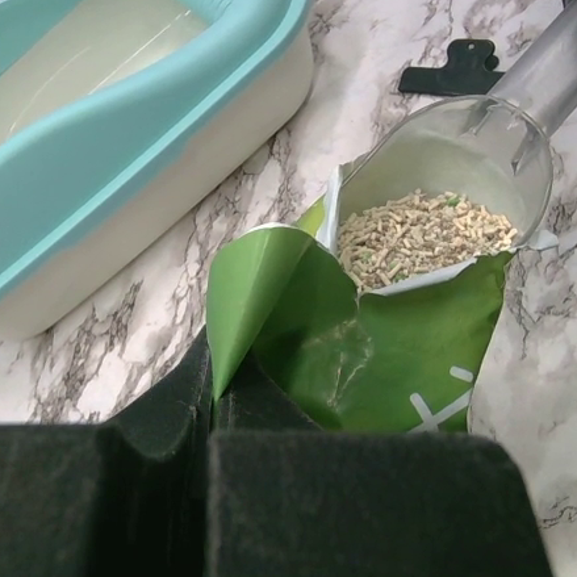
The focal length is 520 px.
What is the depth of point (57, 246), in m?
0.406
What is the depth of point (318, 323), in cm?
13.9
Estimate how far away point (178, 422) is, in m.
0.081
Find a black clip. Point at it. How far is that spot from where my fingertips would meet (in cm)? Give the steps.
Where the fingertips would meet: pixel (224, 340), depth ≈ 14.9 cm
Black clip: pixel (452, 66), depth ≈ 40.7 cm
Ahead = object depth - fingertip depth = 40.7 - 14.9 = 25.8 cm
Right of the fingertips ≈ 17.1 cm
Down from the fingertips ≈ -18.6 cm
Distance = √(ahead² + right² + down²) = √(25.8² + 17.1² + (-18.6)²) = 36.1 cm
